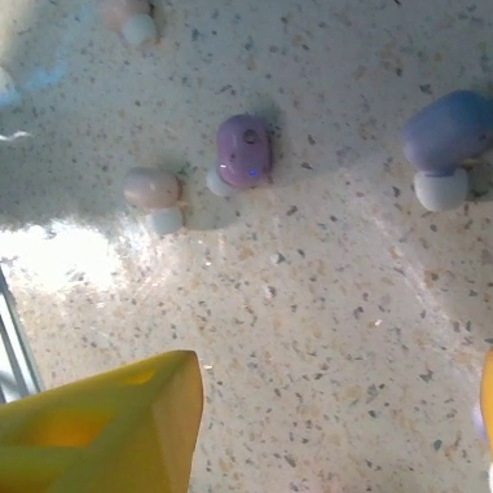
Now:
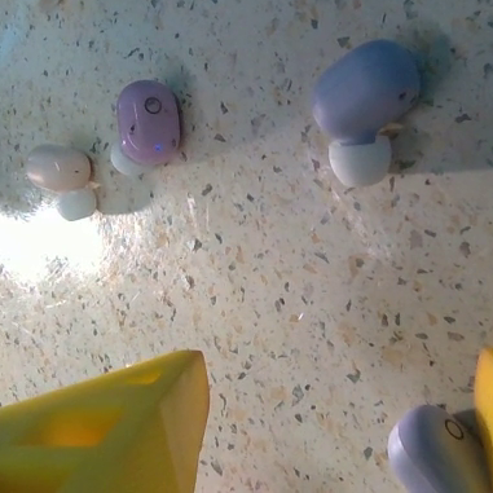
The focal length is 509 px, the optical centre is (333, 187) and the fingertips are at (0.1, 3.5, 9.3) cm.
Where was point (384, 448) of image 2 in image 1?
[453, 440]
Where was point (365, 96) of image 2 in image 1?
[451, 137]
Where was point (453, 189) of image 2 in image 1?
out of view
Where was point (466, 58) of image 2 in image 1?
out of view
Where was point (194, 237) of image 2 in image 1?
[278, 252]
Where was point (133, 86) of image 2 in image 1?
[233, 119]
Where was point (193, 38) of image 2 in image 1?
[284, 78]
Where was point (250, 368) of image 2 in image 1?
[327, 369]
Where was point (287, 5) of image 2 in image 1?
[374, 55]
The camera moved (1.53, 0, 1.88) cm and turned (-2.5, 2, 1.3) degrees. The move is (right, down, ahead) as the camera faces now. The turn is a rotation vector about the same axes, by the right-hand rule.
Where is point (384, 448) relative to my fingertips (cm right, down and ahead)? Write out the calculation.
Same point in image 1: (453, 440)
Lens distortion: small
Corrected for the turn = (453, 440) rotated by (2.5, -2, -1.3) degrees = (437, 409)
Parallax in x = 437 − 384 = 53 px
Pixels from centre = 437 − 333 = 104 px
Depth = (focal length × move right − pixels from centre × move ahead) ÷ parallax = (509 × 1.53 − 104 × 1.88) ÷ 53 = (778.77 − 195.52) ÷ 53 = 583.25 ÷ 53 = 11.0 cm
Right of the camera = (x − centre x) × depth ÷ focal length = (384 − 333) × 11.0 ÷ 509 = 1.1 cm
Down from the camera = (y − centre y) × depth ÷ focal length = (448 − 187) × 11.0 ÷ 509 = 5.6 cm
Offset = (right, down, depth) − fingertips = (1.1, 5.6, 11.0) − (0.1, 3.5, 9.3) = (1.0, 2.1, 1.7) cm
Between the fingers? no
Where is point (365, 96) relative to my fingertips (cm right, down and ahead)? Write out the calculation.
Same point in image 1: (451, 137)
Lens distortion: small
Corrected for the turn = (451, 137) rotated by (2.5, -2, -1.3) degrees = (432, 112)
Parallax in x = 432 − 365 = 67 px
Pixels from centre = 432 − 333 = 99 px
Depth = (focal length × move right − pixels from centre × move ahead) ÷ parallax = (509 × 1.53 − 99 × 1.88) ÷ 67 = (778.77 − 186.12) ÷ 67 = 592.65 ÷ 67 = 8.8 cm
Right of the camera = (x − centre x) × depth ÷ focal length = (365 − 333) × 8.8 ÷ 509 = 0.6 cm
Down from the camera = (y − centre y) × depth ÷ focal length = (96 − 187) × 8.8 ÷ 509 = -1.6 cm
Offset = (right, down, depth) − fingertips = (0.6, -1.6, 8.8) − (0.1, 3.5, 9.3) = (0.5, -5.1, -0.5) cm
Between the fingers? no
